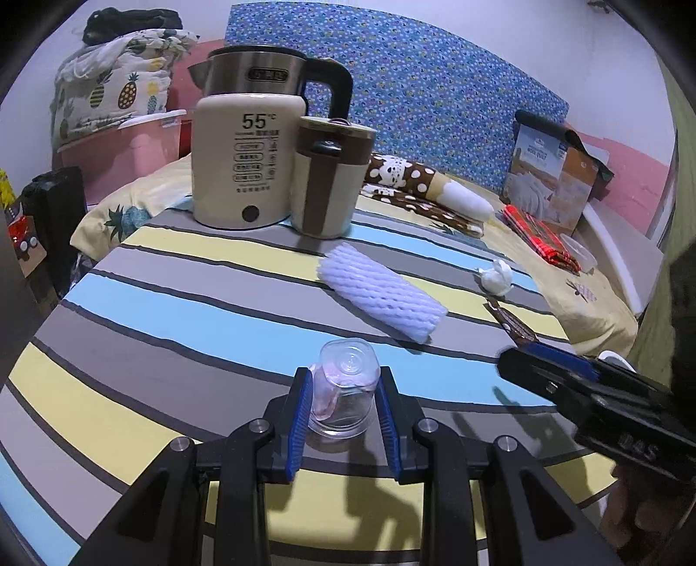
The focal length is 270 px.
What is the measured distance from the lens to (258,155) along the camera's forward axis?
23.7 cm

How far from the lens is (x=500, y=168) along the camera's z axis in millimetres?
1184

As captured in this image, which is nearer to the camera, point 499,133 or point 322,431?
point 322,431

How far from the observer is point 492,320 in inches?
10.19

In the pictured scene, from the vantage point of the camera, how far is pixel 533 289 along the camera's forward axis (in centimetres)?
34.8

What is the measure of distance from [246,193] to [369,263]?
159mm

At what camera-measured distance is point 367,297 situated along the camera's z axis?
8.25 inches

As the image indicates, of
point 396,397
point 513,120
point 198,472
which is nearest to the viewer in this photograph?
point 198,472

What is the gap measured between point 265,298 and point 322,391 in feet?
0.402

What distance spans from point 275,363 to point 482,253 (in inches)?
14.54

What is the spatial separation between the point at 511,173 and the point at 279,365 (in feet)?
5.067

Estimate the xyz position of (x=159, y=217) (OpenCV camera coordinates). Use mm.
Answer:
(-243, -115, 276)

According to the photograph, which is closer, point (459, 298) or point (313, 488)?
point (313, 488)

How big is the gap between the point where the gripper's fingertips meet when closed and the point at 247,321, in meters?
0.096

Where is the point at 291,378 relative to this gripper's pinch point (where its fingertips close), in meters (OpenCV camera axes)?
(-0.034, 0.012, 0.033)

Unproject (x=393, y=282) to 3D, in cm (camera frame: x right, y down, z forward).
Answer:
(3.9, -1.8, 21.0)

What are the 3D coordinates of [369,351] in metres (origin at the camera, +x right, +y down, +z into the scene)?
(0.011, 0.020, 0.115)

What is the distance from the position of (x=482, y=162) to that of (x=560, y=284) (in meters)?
0.938

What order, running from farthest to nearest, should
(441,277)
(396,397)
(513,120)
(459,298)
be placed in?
(513,120), (441,277), (459,298), (396,397)

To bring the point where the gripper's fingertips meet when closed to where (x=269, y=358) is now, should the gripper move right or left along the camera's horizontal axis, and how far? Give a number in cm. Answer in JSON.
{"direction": "left", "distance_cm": 5.0}

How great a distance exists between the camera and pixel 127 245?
0.222 metres

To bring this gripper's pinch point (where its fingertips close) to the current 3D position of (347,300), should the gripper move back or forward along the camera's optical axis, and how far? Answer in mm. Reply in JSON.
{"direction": "forward", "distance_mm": 102}

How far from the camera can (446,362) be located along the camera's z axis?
201 millimetres

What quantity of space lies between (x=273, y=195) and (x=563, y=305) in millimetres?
719

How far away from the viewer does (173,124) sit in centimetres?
70.2

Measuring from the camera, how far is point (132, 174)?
620mm
